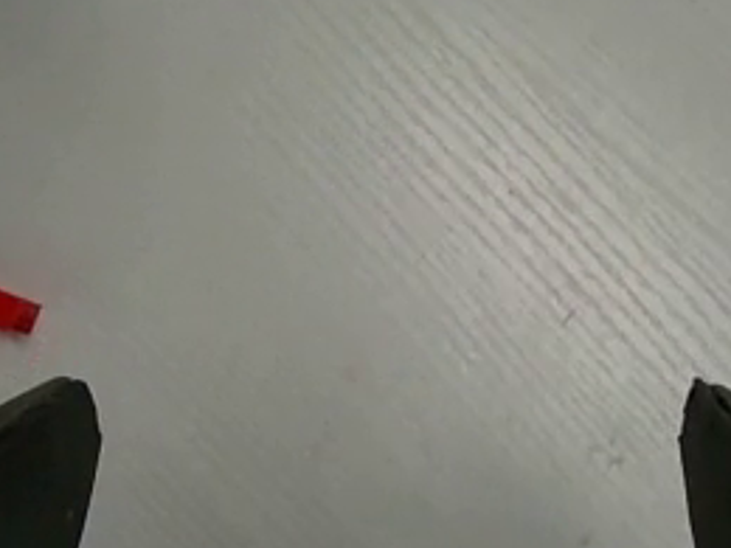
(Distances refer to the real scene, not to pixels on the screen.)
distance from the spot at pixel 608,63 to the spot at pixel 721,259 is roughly 64 millimetres
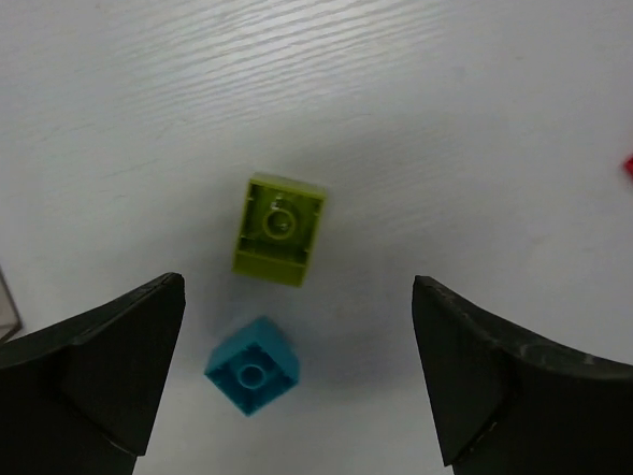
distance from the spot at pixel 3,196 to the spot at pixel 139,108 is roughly 76 millimetres
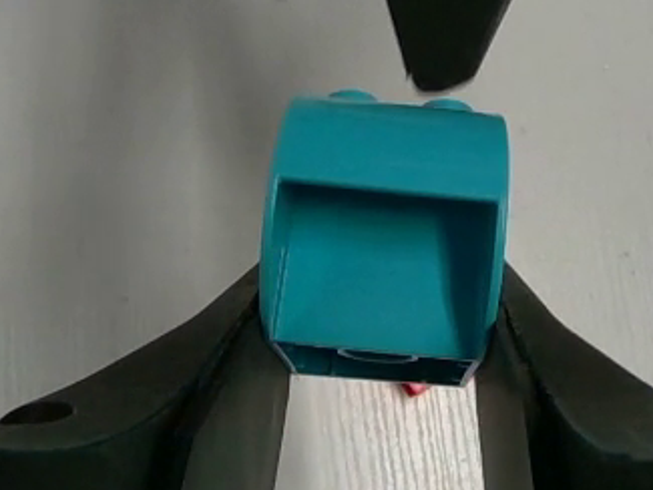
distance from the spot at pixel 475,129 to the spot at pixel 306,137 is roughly 23 millimetres
